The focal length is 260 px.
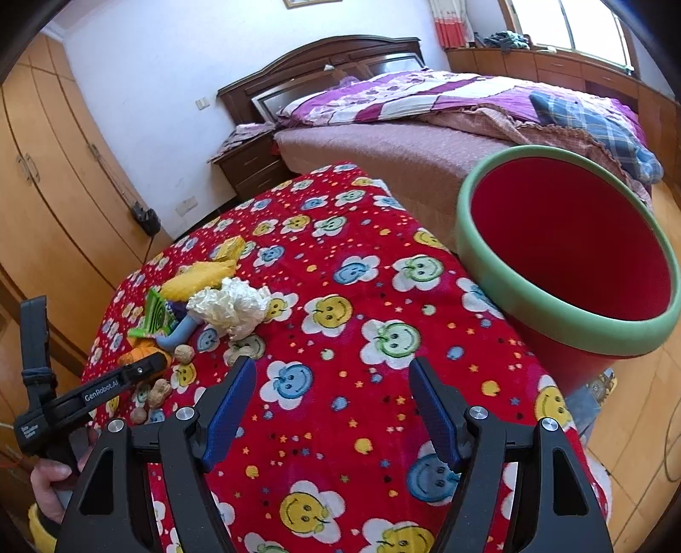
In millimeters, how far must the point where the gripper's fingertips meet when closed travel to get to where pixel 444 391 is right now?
59

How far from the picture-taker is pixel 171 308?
242 millimetres

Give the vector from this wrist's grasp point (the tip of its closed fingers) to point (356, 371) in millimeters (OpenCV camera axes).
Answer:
(12, 12, 25)

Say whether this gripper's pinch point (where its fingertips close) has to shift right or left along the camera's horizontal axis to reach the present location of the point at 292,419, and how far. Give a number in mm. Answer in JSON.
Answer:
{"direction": "left", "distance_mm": 27}

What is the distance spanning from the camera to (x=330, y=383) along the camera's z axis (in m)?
0.155

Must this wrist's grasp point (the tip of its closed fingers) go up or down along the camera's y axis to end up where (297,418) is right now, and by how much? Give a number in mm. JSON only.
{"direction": "down", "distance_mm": 41}

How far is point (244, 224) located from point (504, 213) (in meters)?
0.350

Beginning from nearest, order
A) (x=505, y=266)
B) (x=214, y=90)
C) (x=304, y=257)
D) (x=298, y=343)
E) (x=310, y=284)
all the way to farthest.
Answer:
(x=505, y=266) < (x=298, y=343) < (x=310, y=284) < (x=304, y=257) < (x=214, y=90)

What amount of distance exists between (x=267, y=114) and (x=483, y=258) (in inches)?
78.15

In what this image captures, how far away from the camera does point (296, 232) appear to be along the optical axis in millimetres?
294

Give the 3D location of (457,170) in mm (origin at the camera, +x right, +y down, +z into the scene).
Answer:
(294, -289, 534)

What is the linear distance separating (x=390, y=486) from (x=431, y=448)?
0.090ft

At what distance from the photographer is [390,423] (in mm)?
125

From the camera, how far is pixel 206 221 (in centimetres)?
190.5

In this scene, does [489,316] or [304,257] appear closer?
[489,316]

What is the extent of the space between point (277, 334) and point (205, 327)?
0.303ft

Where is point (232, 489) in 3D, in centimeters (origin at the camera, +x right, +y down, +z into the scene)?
(-6.5, 12.6, 12.3)

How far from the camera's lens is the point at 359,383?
0.149m

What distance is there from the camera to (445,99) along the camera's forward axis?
2.097ft

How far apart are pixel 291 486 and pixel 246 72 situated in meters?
2.292

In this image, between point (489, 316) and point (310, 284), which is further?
point (310, 284)

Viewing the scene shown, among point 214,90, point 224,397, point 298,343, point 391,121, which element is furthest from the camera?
point 214,90

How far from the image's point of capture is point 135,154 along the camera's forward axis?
132.8 centimetres

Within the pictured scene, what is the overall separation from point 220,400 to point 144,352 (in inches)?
8.02

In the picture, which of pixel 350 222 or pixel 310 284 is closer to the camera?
pixel 310 284

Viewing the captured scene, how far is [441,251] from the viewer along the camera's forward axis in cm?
19.1

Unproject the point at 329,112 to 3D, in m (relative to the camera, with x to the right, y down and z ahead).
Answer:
(-0.029, -1.004, 1.229)
